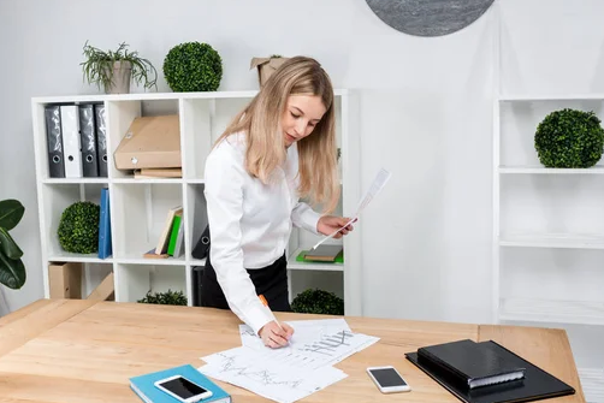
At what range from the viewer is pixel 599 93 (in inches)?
101

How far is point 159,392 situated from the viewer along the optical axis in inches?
50.5

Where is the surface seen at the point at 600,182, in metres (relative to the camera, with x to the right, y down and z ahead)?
(1.25, -0.08, 2.72)

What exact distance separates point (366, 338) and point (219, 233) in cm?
47

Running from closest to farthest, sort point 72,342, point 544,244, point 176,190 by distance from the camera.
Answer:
point 72,342 → point 544,244 → point 176,190

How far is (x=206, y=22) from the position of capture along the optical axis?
2.97m

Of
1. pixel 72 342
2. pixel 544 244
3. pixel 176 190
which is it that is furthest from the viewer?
pixel 176 190

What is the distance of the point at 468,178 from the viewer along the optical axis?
2.84 m

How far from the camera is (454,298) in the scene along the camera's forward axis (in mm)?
2932

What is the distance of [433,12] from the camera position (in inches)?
108

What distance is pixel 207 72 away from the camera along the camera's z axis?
2.70m

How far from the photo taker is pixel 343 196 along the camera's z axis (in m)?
2.67

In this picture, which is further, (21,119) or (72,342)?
(21,119)

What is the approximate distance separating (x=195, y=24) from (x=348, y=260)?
4.30 ft

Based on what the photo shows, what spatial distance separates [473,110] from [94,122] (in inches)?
65.8

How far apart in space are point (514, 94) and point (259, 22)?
1.16m

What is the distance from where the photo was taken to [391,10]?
278 centimetres

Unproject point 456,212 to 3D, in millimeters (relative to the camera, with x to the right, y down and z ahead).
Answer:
(685, 48, 2872)

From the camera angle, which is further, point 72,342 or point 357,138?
point 357,138

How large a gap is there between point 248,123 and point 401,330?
701 millimetres

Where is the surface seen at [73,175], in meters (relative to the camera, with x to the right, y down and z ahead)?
(-1.04, -0.12, 2.89)

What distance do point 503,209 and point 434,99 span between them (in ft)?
1.85
